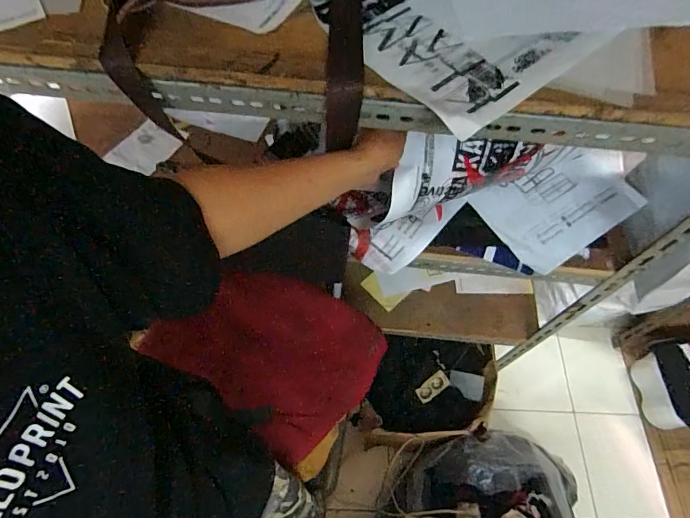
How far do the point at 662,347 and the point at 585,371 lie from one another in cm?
25.1

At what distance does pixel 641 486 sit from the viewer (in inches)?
51.14

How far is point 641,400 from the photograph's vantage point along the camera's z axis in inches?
54.62

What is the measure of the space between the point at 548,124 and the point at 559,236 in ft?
1.140

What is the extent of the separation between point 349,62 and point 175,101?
0.217 metres

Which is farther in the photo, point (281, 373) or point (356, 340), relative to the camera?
point (356, 340)

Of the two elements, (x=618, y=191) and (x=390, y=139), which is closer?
(x=390, y=139)

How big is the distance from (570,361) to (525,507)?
65.4 cm

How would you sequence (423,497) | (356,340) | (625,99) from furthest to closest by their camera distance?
(423,497) > (356,340) > (625,99)

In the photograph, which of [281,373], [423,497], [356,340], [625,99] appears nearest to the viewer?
[625,99]

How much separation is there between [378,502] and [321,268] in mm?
806

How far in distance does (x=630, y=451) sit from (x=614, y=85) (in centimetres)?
134.5

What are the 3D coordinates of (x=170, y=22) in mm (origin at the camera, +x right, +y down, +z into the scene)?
(-209, -283, 509)

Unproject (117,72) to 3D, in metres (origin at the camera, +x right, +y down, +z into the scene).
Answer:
(-0.265, -0.217, 0.493)

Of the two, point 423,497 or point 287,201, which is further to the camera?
point 423,497

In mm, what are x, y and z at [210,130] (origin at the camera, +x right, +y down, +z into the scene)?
(-287, -272, 900)

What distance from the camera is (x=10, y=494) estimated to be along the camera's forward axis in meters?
0.166

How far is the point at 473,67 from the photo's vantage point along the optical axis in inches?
18.84

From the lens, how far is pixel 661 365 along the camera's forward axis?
138.3 centimetres

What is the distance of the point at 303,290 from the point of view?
820 mm

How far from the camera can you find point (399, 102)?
47.7 centimetres

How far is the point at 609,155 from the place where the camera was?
2.862 ft

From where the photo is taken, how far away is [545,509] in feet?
3.611
